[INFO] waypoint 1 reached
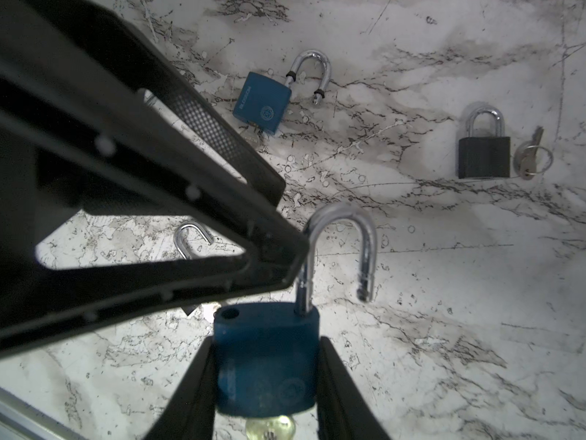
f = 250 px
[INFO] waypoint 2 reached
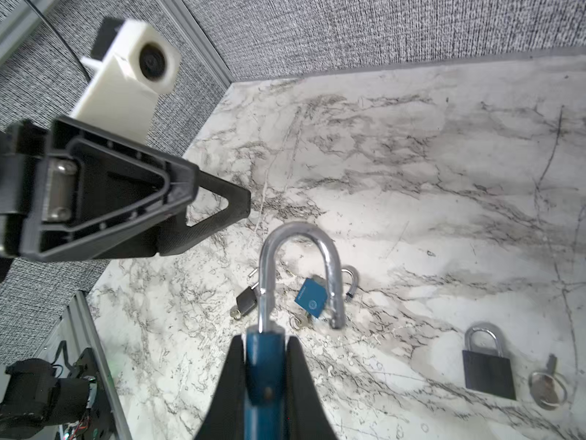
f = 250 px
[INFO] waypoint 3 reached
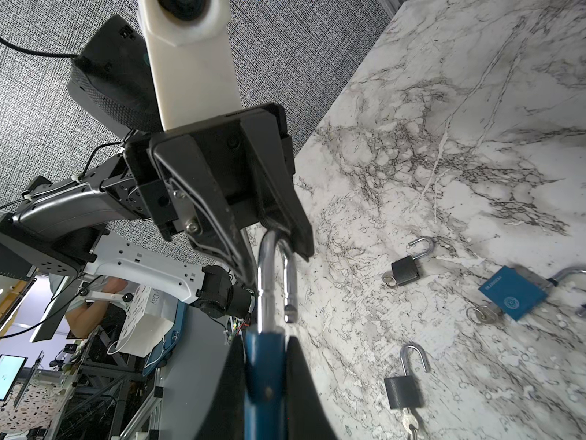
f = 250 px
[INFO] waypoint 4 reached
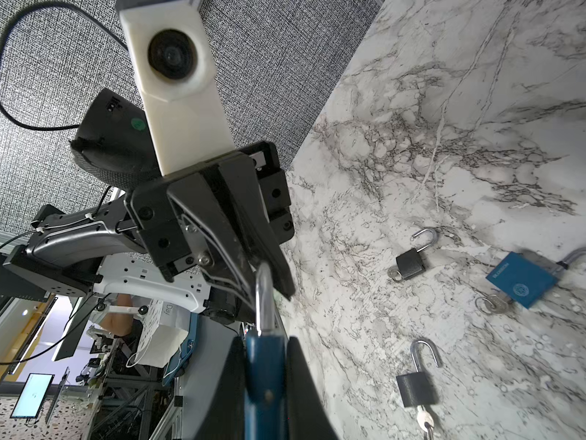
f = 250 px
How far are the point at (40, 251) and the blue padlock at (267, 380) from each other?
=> That's roughly 388 mm.
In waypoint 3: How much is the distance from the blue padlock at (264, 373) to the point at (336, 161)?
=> Around 531 mm, point to point.
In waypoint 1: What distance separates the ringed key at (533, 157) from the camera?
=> Roughly 199 mm from the viewpoint.
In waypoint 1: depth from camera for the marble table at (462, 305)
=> I'd estimate 205 mm.
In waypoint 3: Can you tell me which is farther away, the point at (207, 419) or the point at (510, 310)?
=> The point at (510, 310) is farther.
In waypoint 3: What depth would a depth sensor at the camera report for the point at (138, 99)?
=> Roughly 169 mm from the viewpoint.
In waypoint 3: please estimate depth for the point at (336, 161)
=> Depth: 567 mm.
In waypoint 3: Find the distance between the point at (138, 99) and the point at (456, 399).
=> Looks like 385 mm.
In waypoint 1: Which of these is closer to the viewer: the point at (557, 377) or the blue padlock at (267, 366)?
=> The blue padlock at (267, 366), by the look of it.
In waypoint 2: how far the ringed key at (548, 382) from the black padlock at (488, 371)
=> That's roughly 38 mm.
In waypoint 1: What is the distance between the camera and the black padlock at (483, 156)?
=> Its depth is about 191 mm.
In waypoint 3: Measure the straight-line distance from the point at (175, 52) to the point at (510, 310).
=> The distance is about 335 mm.
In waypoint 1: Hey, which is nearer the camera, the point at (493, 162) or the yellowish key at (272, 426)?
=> Should be the yellowish key at (272, 426).
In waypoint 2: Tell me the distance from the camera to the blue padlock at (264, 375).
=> About 75 mm from the camera.
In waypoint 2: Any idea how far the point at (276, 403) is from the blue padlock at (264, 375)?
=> The distance is about 8 mm.
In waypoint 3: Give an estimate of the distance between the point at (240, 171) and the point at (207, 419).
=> The distance is about 116 mm.
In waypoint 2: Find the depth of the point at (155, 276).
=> About 505 mm.
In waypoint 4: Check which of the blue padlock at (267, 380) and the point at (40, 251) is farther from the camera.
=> The more distant is the point at (40, 251).
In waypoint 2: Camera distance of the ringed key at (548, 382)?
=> Maybe 220 mm.
